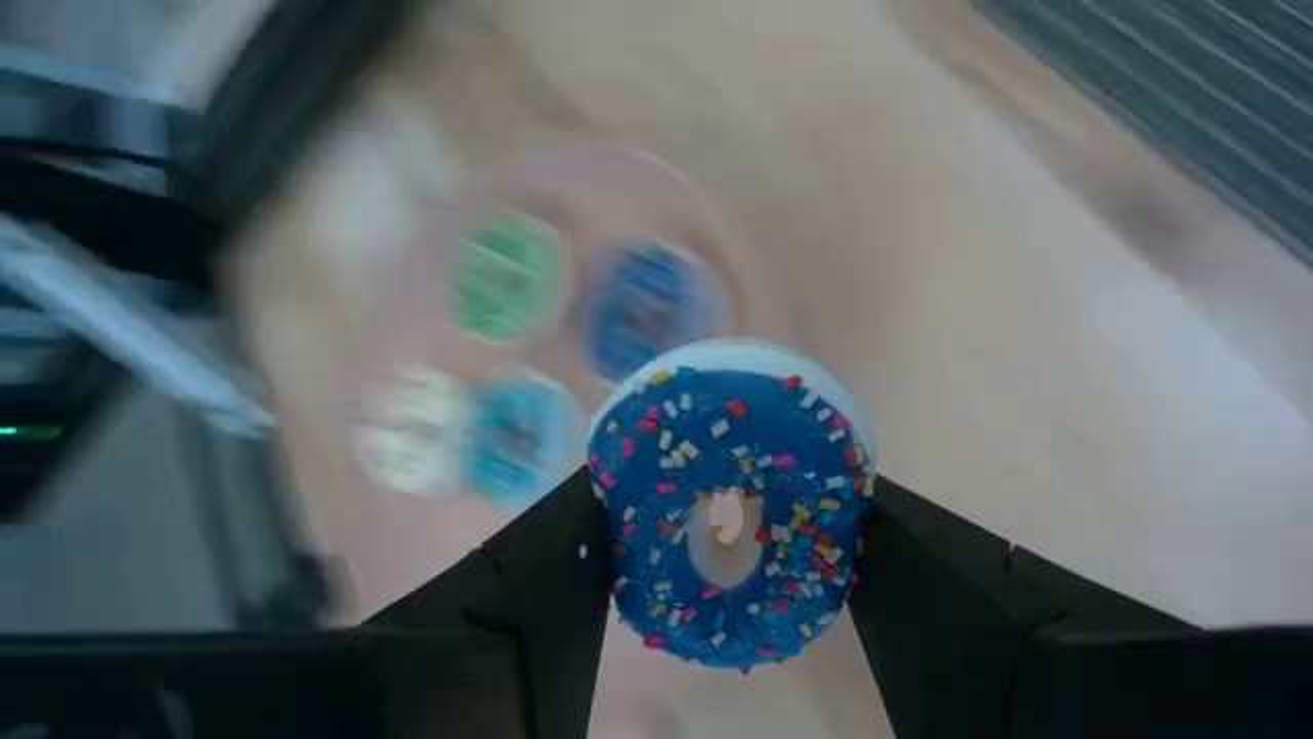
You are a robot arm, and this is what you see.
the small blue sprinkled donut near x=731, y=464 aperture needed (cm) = 3.6
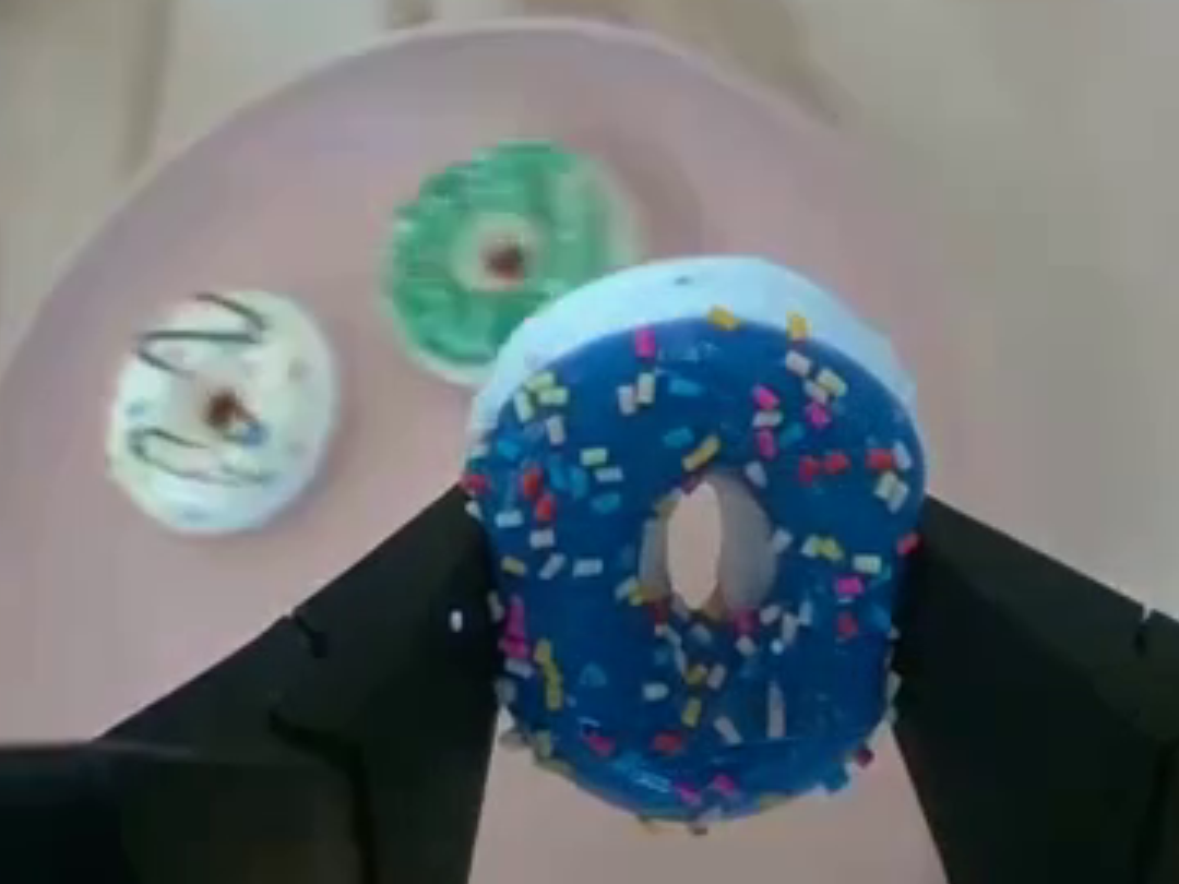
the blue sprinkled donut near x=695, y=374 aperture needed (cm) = 3.6
